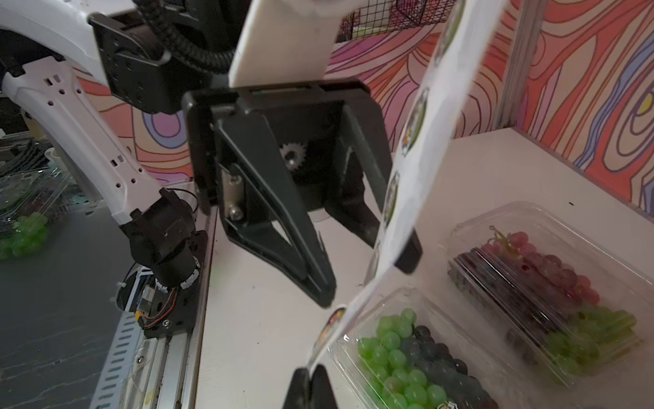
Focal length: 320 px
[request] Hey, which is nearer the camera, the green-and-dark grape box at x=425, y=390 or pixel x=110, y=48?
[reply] Pixel x=110, y=48
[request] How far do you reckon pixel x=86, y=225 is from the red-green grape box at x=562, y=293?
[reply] 829 millimetres
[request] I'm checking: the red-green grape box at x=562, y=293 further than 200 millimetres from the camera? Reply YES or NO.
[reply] YES
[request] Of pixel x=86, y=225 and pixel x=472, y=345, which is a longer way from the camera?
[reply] Pixel x=86, y=225
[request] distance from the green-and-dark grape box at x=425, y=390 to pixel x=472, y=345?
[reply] 109 millimetres
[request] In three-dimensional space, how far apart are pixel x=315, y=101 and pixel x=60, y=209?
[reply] 766 millimetres
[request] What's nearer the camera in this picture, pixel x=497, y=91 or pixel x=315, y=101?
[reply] Pixel x=315, y=101
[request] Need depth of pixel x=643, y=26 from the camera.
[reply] 526 millimetres
